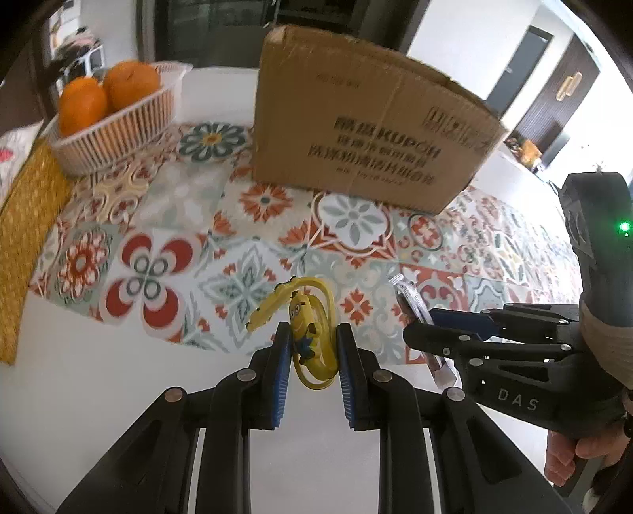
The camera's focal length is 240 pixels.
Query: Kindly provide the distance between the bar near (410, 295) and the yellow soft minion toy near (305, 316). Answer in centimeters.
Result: roughly 7.9 cm
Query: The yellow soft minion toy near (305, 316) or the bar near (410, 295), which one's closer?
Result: the yellow soft minion toy
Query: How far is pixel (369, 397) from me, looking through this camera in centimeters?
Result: roughly 7.2 cm
